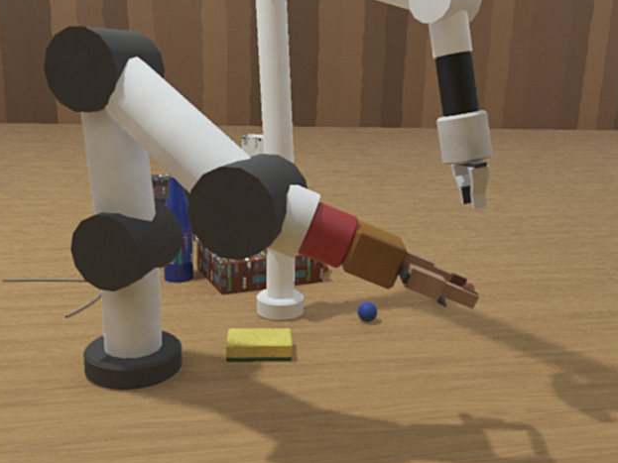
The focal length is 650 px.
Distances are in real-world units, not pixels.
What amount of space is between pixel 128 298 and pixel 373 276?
357 millimetres

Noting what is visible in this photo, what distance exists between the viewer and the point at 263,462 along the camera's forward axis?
2.430ft

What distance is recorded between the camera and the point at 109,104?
2.654 feet

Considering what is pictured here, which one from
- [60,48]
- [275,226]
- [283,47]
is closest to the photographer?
[275,226]

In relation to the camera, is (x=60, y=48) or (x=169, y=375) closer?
(x=60, y=48)

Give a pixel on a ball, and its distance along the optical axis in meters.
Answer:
(367, 311), 1.131 meters

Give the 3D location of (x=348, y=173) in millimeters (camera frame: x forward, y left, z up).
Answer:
(2681, -164, 238)

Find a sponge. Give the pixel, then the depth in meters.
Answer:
(259, 345), 0.981 meters

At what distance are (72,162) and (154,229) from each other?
207.4cm

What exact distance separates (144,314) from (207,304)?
12.20 inches

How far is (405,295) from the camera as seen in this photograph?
4.216ft

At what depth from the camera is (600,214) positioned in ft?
6.758

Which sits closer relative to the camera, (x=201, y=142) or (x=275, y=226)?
(x=275, y=226)

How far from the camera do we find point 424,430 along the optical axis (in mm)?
813

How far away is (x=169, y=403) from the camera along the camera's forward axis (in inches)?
33.98

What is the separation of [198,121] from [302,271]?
603 mm

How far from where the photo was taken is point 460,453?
767 mm

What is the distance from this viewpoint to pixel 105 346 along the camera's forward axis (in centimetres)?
92.3

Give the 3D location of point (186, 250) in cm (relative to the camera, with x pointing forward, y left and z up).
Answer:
(131.6, 24.6, -3.8)
